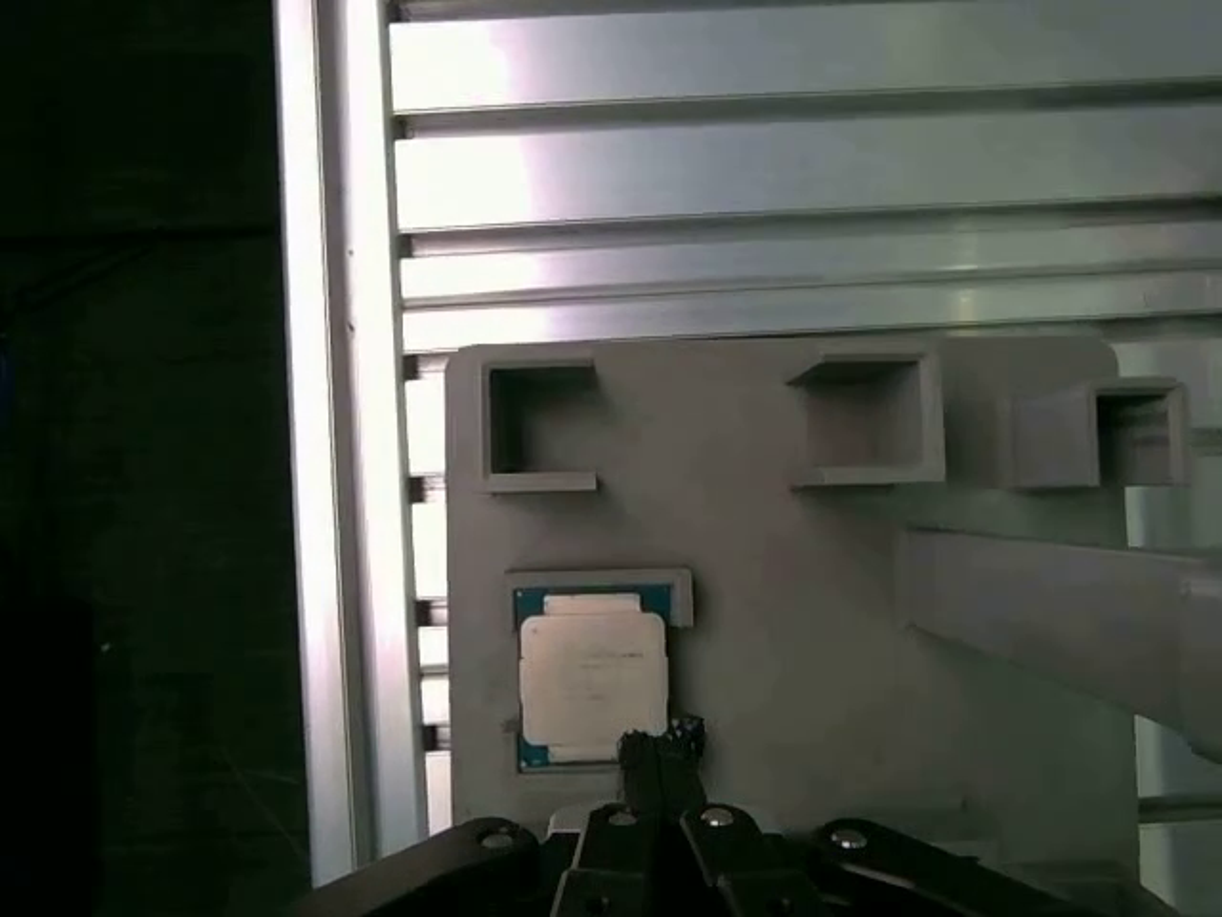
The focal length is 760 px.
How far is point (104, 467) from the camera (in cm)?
106.5
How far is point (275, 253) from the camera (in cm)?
107.1
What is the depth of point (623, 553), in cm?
23.9
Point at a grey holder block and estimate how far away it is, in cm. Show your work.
Pixel: (1110, 430)
Edge pixels: (1093, 383), (1096, 486)
Span in the image = sqrt((1096 - 1093)^2 + (486 - 383)^2) = 103 px
Actual span: about 2.8 cm
Depth = focal length * actual span / span in the image = 760 * 2.8 / 103 = 20.7 cm
